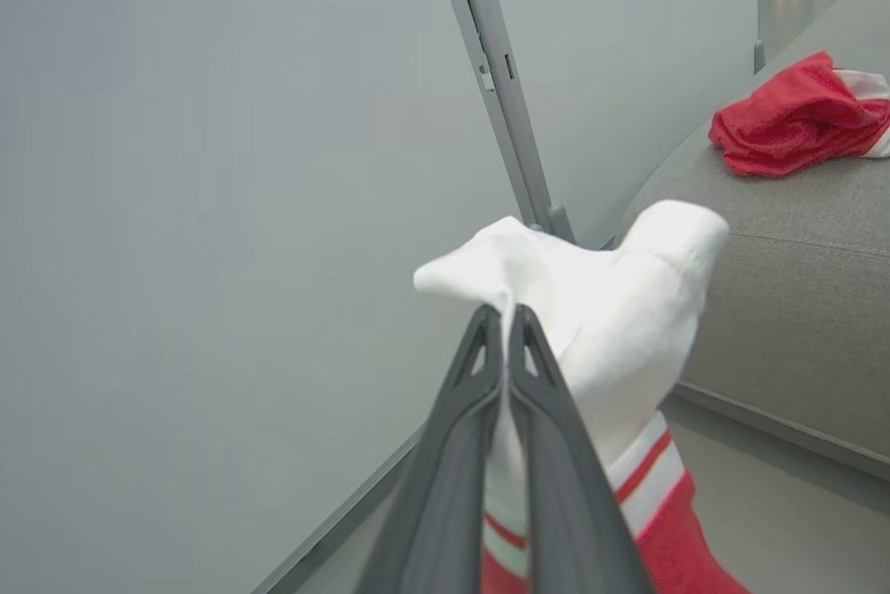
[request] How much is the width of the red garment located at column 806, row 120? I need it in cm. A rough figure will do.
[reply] 10 centimeters.
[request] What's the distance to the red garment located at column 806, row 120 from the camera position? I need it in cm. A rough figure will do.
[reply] 42 centimeters.
